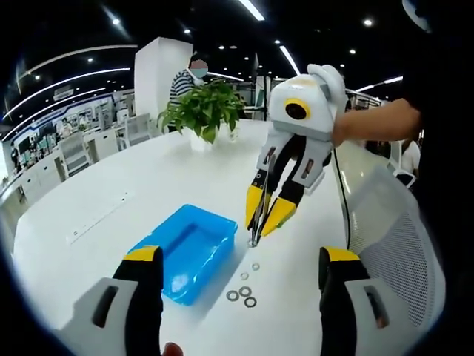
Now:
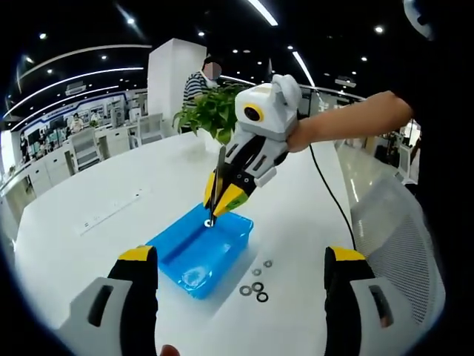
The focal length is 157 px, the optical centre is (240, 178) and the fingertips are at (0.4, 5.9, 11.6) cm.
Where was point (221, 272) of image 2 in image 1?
[206, 277]
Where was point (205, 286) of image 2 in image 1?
[191, 292]
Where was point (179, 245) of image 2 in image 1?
[164, 249]
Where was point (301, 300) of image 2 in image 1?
[292, 304]
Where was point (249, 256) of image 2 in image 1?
[235, 259]
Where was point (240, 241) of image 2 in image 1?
[225, 243]
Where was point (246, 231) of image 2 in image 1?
[231, 233]
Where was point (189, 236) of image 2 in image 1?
[174, 240]
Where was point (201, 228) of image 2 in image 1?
[185, 231]
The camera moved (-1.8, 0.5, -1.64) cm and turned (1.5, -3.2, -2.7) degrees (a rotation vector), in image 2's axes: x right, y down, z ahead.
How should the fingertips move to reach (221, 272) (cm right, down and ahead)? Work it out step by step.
In image 1: (206, 277)
Lens distortion: too large to triangulate
Depth by eye ≈ 21.2 cm
Right of the camera ≈ -3.0 cm
Down from the camera ≈ 14.6 cm
Offset = (right, down, depth) − fingertips = (-3.0, 14.6, 21.2) − (0.4, 5.9, 11.6) = (-3.4, 8.7, 9.6) cm
Between the fingers? no
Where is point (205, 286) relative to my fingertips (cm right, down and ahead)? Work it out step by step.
In image 1: (191, 292)
Lens distortion: too large to triangulate
Depth by eye ≈ 17.4 cm
Right of the camera ≈ -4.8 cm
Down from the camera ≈ 14.8 cm
Offset = (right, down, depth) − fingertips = (-4.8, 14.8, 17.4) − (0.4, 5.9, 11.6) = (-5.2, 8.9, 5.8) cm
Between the fingers? no
